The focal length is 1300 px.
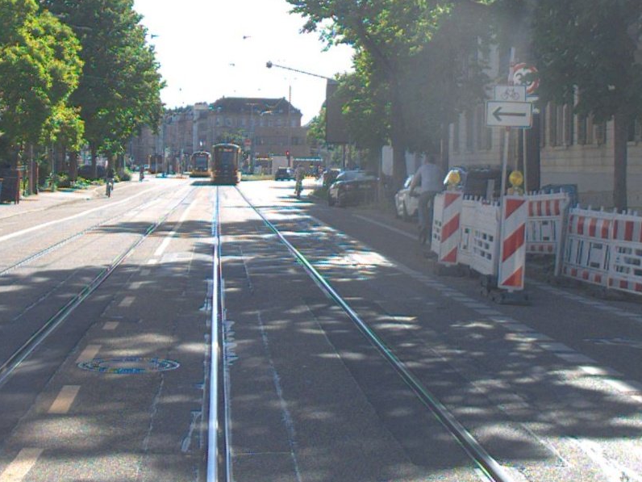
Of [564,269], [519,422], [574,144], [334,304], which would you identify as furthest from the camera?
[574,144]

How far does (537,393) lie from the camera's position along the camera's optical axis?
932cm

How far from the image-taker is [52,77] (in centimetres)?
5836

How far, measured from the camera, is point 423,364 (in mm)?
10335

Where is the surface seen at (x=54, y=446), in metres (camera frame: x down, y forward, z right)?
(1.07, 7.13, -1.46)

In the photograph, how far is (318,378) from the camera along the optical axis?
9.56 meters

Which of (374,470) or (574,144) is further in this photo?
(574,144)

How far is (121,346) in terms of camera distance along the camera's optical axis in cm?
1094

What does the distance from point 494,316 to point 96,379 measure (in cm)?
568

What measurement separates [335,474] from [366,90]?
4460 centimetres

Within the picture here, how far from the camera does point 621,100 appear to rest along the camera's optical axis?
2072 cm

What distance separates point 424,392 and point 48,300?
663cm

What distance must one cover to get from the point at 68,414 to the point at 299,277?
1027 centimetres

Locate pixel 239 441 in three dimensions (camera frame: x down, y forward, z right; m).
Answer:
(1.08, 7.45, -0.47)

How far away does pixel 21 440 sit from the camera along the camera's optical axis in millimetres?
7221

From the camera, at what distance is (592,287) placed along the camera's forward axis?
1790 cm

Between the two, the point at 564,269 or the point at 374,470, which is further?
the point at 564,269

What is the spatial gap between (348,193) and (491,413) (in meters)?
45.4

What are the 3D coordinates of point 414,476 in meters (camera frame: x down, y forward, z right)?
(1.13, 6.68, 0.47)

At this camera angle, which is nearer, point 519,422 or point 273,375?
point 519,422

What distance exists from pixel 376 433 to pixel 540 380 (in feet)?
7.88

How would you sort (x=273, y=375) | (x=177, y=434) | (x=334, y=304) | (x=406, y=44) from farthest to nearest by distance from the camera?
1. (x=406, y=44)
2. (x=334, y=304)
3. (x=273, y=375)
4. (x=177, y=434)

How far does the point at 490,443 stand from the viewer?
7.34 metres
